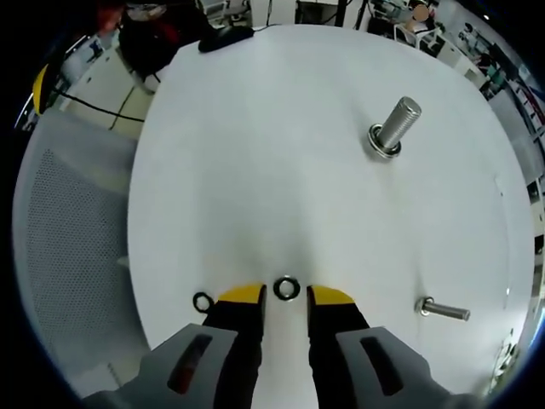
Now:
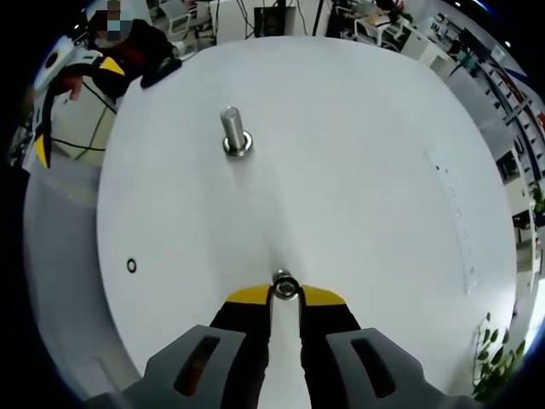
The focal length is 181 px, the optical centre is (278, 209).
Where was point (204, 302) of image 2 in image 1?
hidden
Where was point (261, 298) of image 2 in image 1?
on the gripper
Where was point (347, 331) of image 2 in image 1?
on the gripper
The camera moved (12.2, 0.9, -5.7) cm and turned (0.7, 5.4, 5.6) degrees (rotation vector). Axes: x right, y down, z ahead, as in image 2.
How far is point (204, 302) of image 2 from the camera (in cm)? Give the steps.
In image 1: hidden, so can't triangulate
Depth: about 16.3 cm
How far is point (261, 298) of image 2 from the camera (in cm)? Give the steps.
In image 1: it moves with the camera, so can't triangulate
Depth: about 8.4 cm
